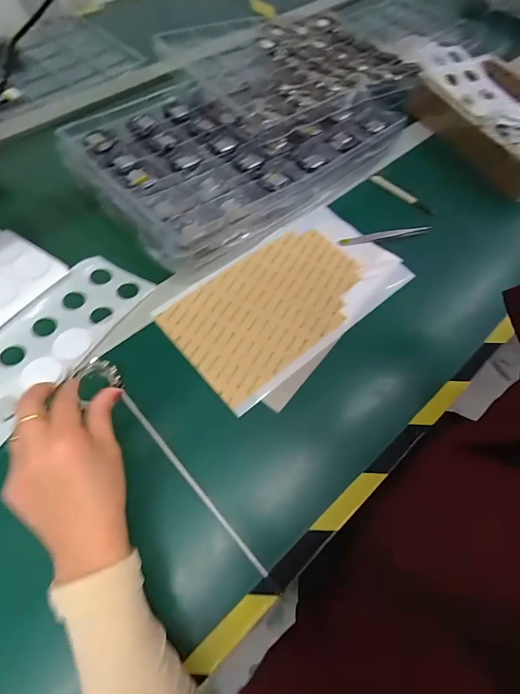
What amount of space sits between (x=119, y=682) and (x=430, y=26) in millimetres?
1314

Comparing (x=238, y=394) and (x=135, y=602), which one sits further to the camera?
(x=238, y=394)

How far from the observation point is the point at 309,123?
0.592 metres

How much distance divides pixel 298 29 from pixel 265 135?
0.427m

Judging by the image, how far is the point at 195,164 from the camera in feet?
1.759

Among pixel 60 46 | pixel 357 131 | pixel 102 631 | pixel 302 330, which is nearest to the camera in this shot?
pixel 102 631

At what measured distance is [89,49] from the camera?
2.592 feet

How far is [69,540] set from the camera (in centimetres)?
25.3

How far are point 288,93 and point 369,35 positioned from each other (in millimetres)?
449

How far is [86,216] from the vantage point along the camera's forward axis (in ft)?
2.395

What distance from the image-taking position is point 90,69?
2.344 feet

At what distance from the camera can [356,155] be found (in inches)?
22.12

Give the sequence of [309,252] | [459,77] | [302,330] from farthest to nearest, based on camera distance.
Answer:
[459,77] → [309,252] → [302,330]

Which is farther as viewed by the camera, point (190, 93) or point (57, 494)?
point (190, 93)

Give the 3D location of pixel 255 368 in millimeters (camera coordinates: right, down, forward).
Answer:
(-5, 24, 427)

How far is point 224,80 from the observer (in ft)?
2.087

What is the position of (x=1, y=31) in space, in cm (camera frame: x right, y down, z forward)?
(-89.9, -109.5, 132.4)

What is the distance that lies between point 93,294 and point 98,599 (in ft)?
1.114

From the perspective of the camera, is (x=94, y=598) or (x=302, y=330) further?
(x=302, y=330)

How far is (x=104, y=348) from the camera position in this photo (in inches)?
17.10

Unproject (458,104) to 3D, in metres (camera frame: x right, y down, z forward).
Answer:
(0.327, -0.398, 0.627)

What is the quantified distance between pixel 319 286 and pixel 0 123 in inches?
23.93

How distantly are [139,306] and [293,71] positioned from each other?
0.499 metres
